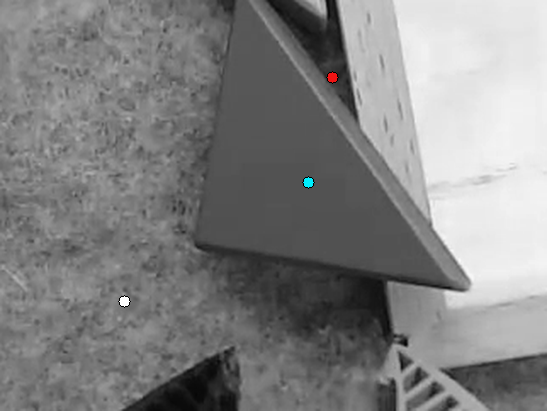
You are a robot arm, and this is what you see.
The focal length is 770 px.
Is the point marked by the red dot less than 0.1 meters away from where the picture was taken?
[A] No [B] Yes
A
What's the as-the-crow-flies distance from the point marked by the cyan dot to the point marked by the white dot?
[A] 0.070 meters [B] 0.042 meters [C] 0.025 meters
B
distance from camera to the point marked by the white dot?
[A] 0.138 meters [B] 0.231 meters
A
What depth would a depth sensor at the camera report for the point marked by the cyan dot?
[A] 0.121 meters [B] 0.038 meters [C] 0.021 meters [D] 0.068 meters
A
